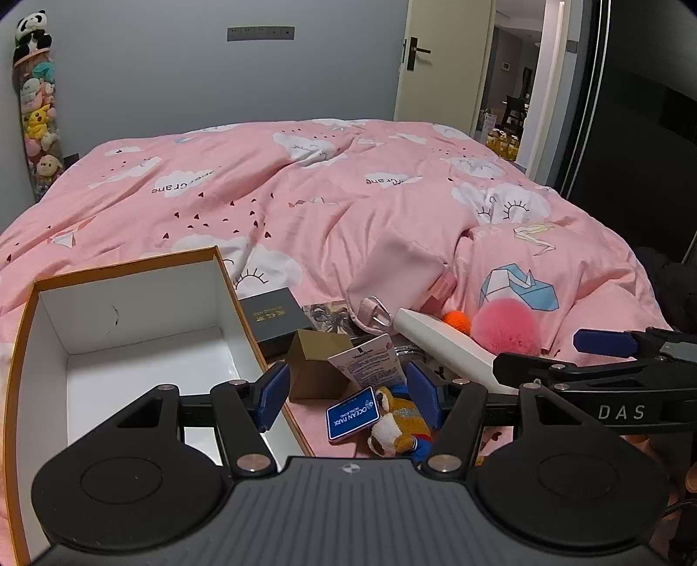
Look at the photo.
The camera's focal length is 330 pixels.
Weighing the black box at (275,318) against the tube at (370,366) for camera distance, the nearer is the tube.
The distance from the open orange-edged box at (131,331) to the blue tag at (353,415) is two hundred sixty-nine millimetres.
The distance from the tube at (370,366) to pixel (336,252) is two hundred twenty-five millimetres.
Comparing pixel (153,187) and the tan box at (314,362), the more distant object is pixel (153,187).
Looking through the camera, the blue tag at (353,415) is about two hundred ninety-seven millimetres away.
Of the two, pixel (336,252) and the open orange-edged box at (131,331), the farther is pixel (336,252).
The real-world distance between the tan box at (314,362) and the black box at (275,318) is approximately eighty-nine millimetres.
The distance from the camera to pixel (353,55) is one thousand seven hundred seventy-eight millimetres.
